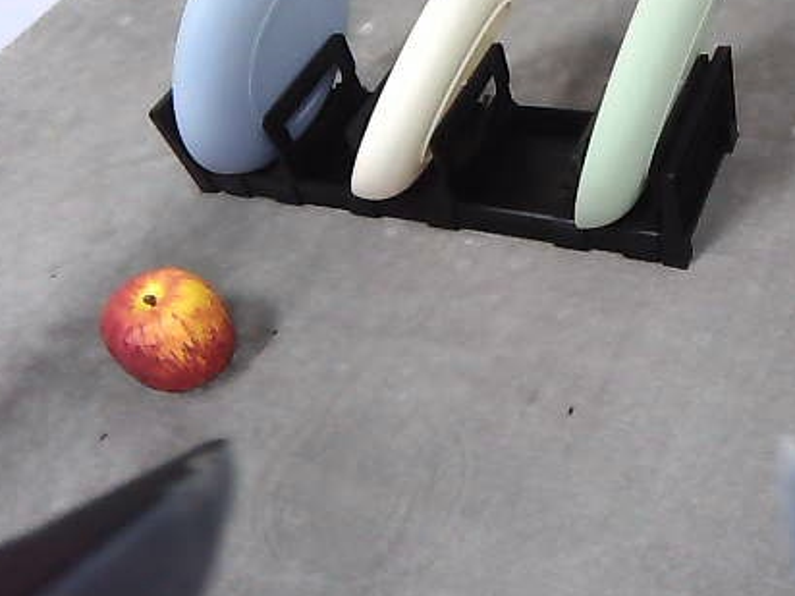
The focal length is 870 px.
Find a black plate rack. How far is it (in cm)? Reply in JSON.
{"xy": [531, 161], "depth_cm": 61.2}
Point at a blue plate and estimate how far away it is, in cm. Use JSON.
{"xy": [263, 26], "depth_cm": 54.5}
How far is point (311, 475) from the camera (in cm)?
49.8
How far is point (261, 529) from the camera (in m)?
0.483
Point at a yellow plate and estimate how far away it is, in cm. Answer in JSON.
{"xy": [438, 58], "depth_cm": 47.6}
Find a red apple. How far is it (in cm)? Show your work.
Position in the image: (170, 326)
Edges: (123, 283), (216, 375)
Apparent span = sqrt((216 - 123)**2 + (375 - 283)**2) = 131 px
Real span ~ 8.0 cm
Depth = focal length * real span / apparent span = 870 * 8.0 / 131 = 53.1 cm
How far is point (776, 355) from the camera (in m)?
0.479
